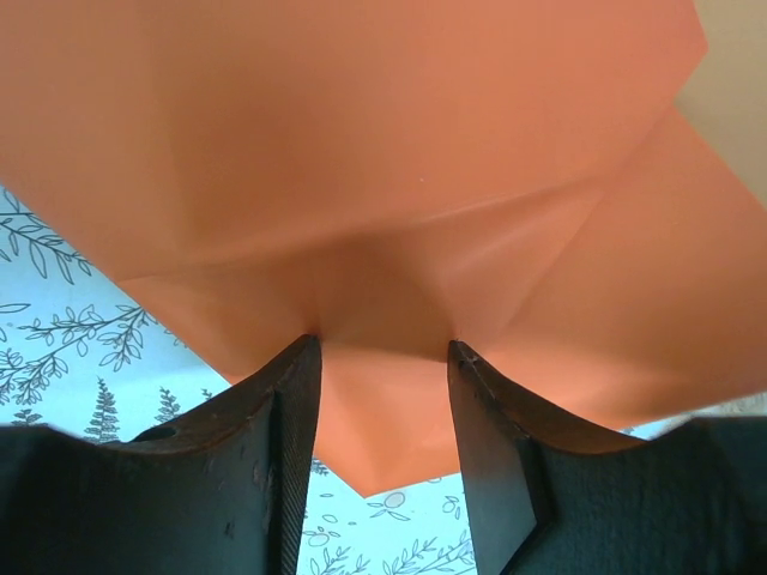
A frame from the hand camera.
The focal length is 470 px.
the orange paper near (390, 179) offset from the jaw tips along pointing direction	0.03 metres
